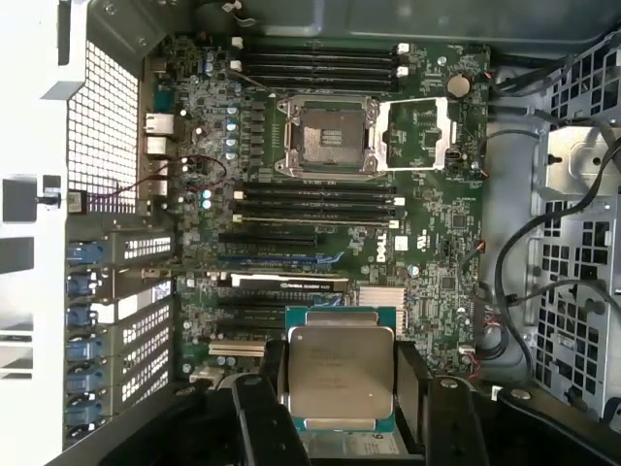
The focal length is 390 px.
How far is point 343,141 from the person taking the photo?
35.2 centimetres

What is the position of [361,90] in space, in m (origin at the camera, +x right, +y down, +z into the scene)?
(0.046, -0.135, 0.350)

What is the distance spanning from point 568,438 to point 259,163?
304 mm

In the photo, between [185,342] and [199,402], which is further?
[185,342]

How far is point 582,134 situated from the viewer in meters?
0.273

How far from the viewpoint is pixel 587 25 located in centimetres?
32.0

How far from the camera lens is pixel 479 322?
0.358 m

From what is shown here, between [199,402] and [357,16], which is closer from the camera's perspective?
[199,402]

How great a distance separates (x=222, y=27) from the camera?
339 mm

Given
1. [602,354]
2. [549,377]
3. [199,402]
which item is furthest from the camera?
[549,377]

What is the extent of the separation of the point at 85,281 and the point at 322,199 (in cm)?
19.9

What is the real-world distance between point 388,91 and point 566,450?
0.320m

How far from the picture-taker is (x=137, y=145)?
0.315 metres

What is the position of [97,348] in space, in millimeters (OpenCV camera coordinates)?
(-137, 71, 244)

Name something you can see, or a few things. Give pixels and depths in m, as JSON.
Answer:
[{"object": "cpu", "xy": [342, 373], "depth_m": 0.156}]

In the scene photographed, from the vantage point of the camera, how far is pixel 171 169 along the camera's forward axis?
0.347 meters

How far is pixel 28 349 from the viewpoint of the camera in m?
0.376

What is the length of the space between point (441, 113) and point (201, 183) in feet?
0.725
